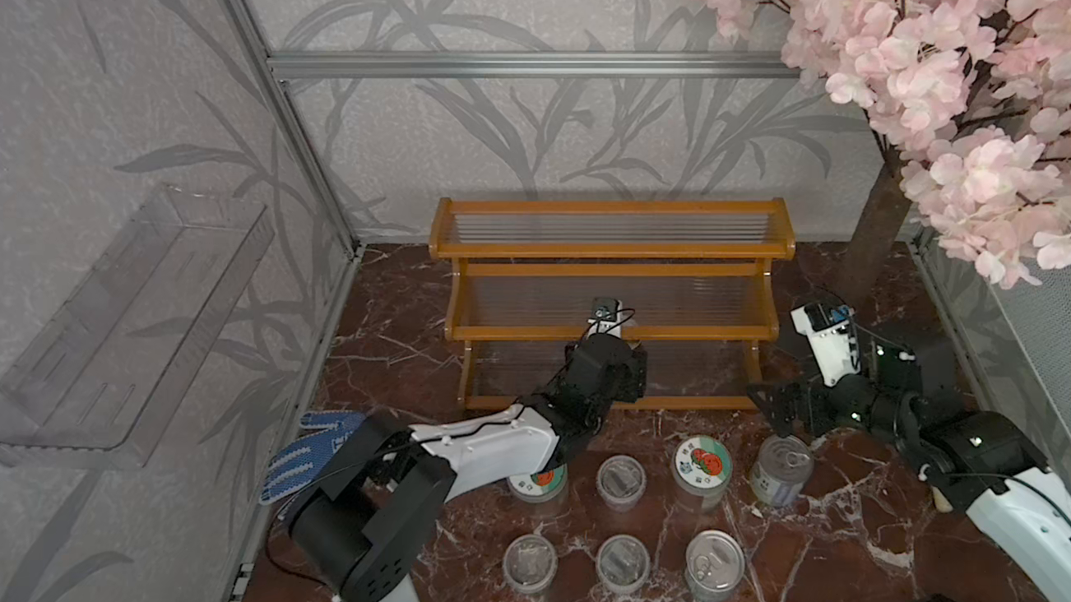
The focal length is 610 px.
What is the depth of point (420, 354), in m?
1.06
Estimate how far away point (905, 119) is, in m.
0.54
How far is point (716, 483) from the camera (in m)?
0.83
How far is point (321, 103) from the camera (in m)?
1.03
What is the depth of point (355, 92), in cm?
101.8
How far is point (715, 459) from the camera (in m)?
0.85
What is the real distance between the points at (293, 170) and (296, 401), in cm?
40.9
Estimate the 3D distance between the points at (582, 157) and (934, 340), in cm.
73.6
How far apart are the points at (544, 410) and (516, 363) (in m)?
0.38
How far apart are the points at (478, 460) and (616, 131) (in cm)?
71.6
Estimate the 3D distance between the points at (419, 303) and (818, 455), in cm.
74.9
